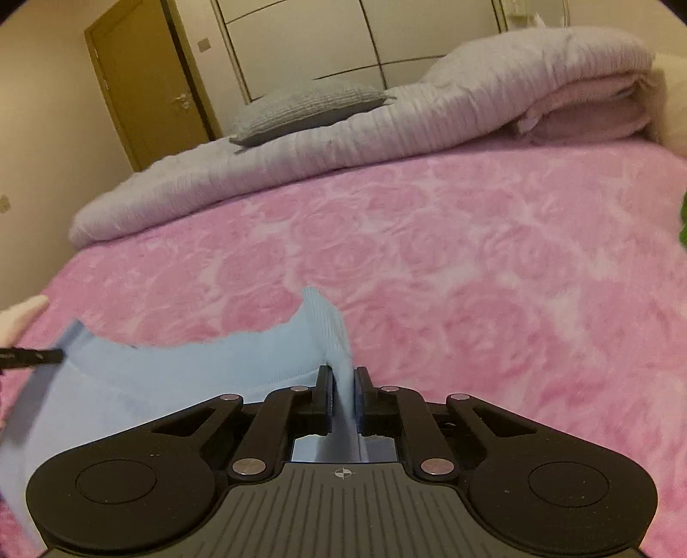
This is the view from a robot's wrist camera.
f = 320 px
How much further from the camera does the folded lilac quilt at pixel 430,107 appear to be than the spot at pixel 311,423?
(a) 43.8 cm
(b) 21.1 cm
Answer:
a
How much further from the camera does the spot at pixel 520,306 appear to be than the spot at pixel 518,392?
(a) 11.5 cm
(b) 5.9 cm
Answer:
b
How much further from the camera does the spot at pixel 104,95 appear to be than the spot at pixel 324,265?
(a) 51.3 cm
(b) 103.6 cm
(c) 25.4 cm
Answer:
b
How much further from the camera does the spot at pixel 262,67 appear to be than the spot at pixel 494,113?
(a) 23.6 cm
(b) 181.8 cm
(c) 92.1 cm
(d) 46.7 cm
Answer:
c
